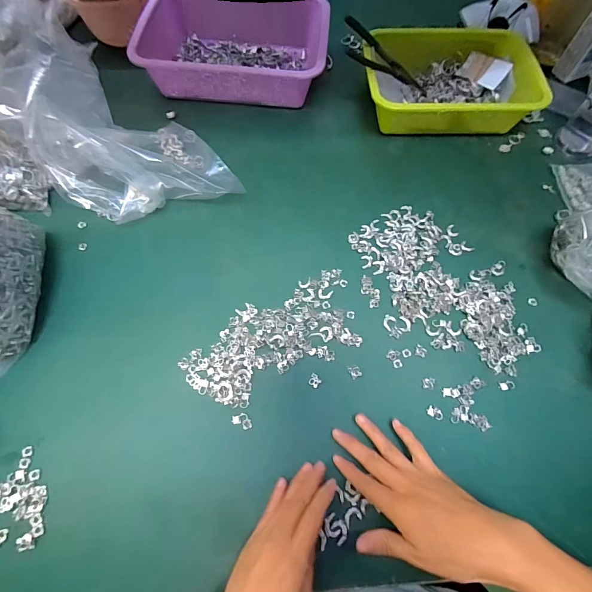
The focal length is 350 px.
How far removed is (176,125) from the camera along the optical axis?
0.554m

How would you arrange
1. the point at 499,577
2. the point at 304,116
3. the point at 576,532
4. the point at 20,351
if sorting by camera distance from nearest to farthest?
the point at 499,577, the point at 576,532, the point at 20,351, the point at 304,116

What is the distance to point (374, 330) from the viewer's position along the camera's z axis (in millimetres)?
423

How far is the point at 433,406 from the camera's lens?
1.257ft

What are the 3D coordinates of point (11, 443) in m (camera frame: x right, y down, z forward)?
(-0.299, 0.155, 0.363)

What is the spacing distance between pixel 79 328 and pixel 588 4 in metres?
0.909

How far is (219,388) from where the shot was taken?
387 mm

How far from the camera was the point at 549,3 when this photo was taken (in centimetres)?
61.3

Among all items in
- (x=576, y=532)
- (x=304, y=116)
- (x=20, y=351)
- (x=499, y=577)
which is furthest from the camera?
(x=304, y=116)

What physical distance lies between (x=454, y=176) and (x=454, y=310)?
9.24 inches

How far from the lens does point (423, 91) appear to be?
582mm

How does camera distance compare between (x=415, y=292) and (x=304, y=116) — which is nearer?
(x=415, y=292)

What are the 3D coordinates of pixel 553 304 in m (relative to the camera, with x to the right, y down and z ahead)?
(0.330, 0.010, 0.443)

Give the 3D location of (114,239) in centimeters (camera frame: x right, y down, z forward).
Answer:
(-25.0, -7.8, 47.6)

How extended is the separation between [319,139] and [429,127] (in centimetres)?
17.9

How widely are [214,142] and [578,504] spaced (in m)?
0.643

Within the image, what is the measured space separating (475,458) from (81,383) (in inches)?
17.22

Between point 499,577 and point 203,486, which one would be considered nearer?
point 499,577

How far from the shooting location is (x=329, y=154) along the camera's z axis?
21.32 inches

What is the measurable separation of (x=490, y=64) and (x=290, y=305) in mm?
534

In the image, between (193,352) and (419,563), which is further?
(193,352)

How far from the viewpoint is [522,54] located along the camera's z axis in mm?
538

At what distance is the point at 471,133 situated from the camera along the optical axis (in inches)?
22.45
